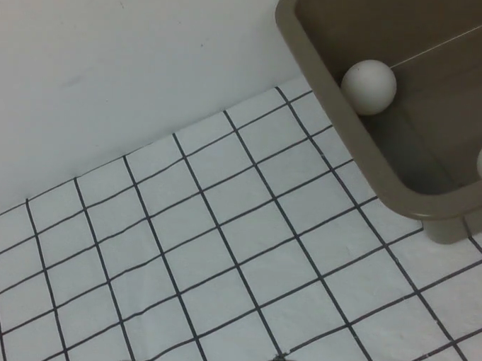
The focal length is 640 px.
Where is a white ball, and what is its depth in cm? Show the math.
Position in the image: (369, 80)
Opposite edges: (354, 64), (386, 107)
Size in pixels = sqrt((386 - 354)^2 + (107 - 64)^2) = 54 px
Physical size: about 4.0 cm
Depth = focal length * physical size / size in pixels = 640 * 4.0 / 54 = 47.4 cm
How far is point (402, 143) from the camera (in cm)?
47.6
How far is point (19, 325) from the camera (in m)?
0.500
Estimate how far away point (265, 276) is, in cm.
45.3
